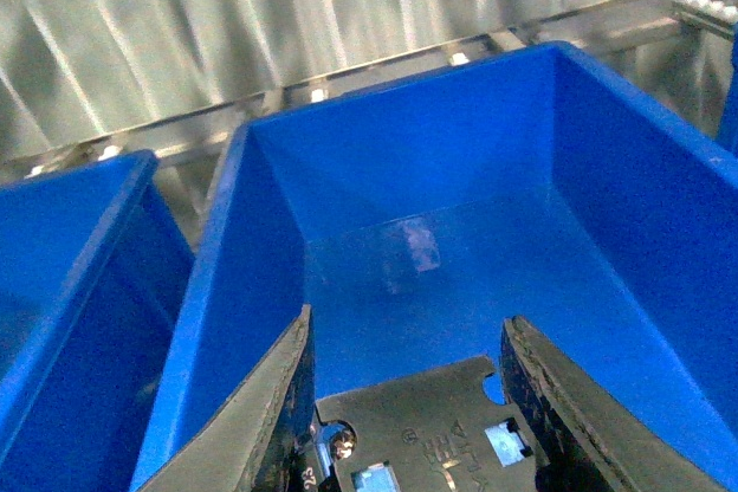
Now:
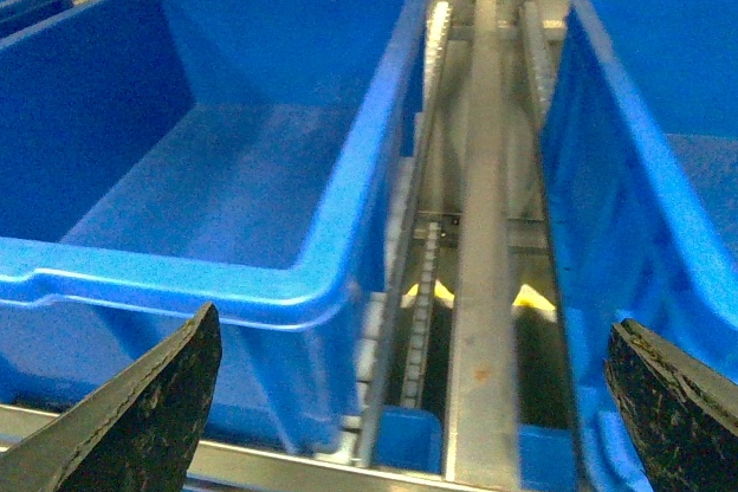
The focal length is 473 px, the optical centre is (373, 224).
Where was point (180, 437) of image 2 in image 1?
on the gripper
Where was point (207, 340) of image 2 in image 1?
on the gripper
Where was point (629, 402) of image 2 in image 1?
on the gripper
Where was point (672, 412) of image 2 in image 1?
on the gripper
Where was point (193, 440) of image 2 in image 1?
on the gripper
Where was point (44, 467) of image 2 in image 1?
on the gripper
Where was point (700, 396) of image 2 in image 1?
on the gripper
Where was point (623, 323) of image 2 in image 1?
on the gripper
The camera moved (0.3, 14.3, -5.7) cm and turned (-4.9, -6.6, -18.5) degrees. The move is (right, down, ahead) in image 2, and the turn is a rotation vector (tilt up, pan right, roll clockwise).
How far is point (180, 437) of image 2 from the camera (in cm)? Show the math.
Same point in image 1: it moves with the camera, so can't triangulate
Estimated depth ~ 8.3 cm
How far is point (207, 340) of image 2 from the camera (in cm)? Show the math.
Same point in image 1: it moves with the camera, so can't triangulate
Estimated depth ~ 9.2 cm
